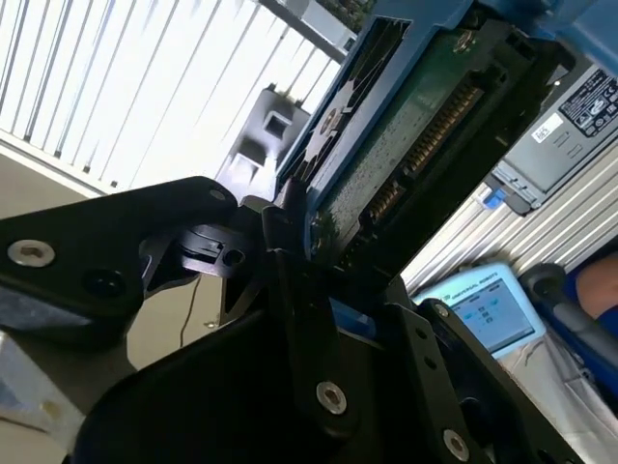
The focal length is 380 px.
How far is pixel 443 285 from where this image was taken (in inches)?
23.87

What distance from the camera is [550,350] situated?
2.877 ft

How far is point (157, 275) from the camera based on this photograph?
0.325ft

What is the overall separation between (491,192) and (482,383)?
337 mm

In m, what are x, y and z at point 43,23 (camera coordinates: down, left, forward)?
(-0.246, 0.314, 0.452)

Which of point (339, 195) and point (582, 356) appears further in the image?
point (582, 356)

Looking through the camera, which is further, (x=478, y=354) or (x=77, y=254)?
(x=478, y=354)

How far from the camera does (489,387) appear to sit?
0.098 metres

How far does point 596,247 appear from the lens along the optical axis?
62.6cm

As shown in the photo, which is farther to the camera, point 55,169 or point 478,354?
point 55,169

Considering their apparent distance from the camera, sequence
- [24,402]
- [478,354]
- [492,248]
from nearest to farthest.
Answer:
1. [24,402]
2. [478,354]
3. [492,248]

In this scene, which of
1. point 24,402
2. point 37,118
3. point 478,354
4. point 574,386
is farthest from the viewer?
point 574,386

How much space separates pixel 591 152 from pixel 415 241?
355 mm

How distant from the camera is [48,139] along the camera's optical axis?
0.532 metres

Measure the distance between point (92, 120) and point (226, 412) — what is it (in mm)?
563

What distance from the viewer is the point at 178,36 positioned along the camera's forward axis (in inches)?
18.14

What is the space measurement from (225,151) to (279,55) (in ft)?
0.485

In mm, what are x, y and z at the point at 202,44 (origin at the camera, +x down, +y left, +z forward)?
(-227, 129, 466)

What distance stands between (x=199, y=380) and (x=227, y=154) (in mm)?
500

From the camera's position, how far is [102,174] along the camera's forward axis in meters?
0.565

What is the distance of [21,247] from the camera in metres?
0.066

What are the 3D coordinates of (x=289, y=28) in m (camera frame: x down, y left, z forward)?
(-0.243, 0.022, 0.458)
